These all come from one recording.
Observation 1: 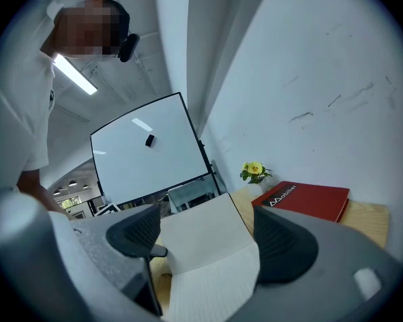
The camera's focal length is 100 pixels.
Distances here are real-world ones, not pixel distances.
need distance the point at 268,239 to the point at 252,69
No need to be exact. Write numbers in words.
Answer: Forty-six centimetres.
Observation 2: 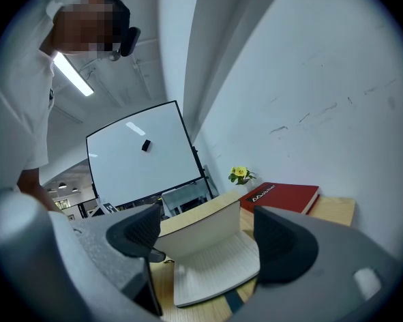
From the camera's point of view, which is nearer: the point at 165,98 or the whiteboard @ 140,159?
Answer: The whiteboard @ 140,159.
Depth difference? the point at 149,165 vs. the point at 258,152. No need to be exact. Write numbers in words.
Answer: Fifty-two centimetres.
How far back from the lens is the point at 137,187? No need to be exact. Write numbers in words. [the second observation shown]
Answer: Ninety-two centimetres.
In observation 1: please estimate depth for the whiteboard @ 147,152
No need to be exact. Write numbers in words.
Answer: Ninety-two centimetres.
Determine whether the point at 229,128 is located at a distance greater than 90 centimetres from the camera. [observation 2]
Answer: No.
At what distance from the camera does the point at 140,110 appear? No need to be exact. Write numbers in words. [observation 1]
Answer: Ninety-three centimetres.
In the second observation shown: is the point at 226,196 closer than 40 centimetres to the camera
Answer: No.
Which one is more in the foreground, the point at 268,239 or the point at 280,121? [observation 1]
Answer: The point at 268,239.
